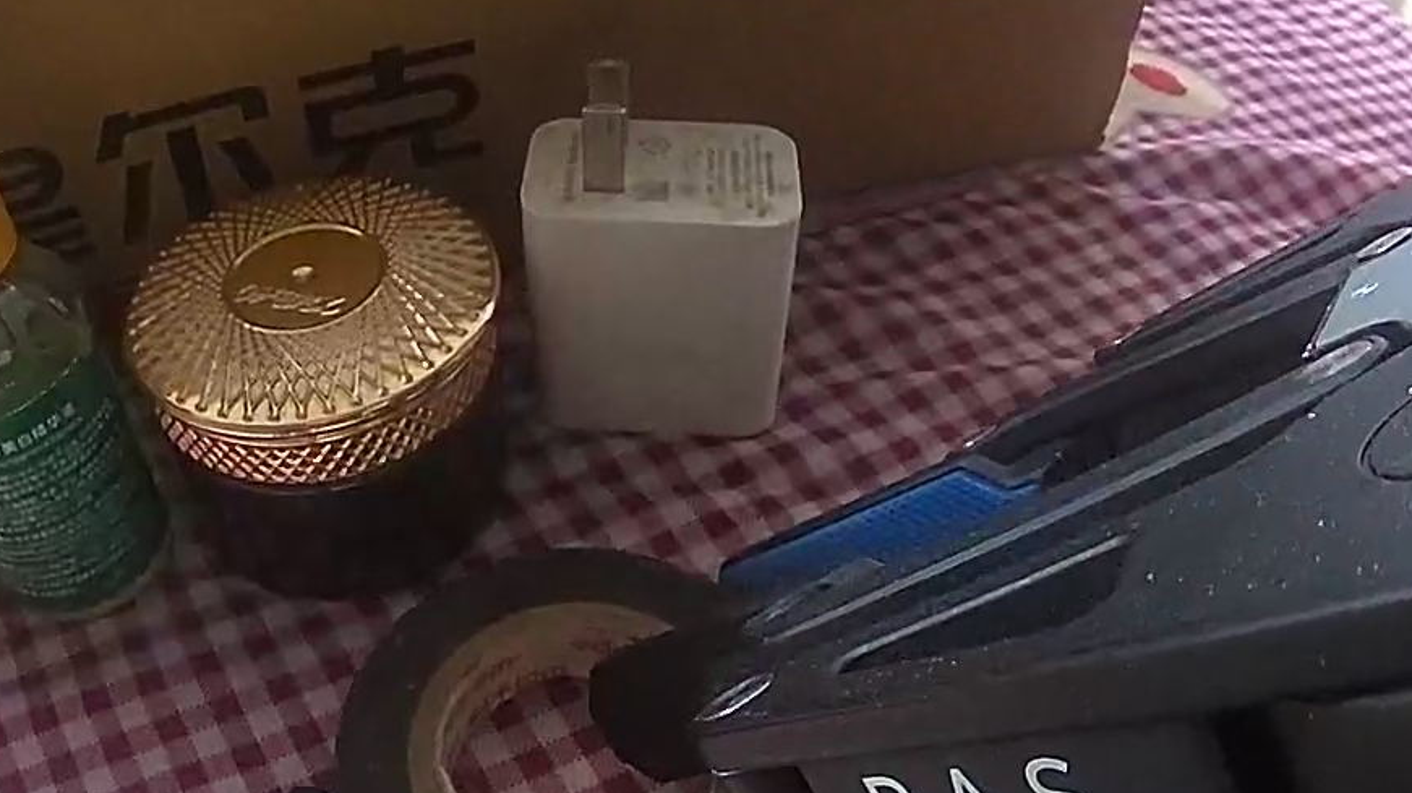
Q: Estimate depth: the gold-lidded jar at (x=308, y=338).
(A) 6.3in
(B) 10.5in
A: A
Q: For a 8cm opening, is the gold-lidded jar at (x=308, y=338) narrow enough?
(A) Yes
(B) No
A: A
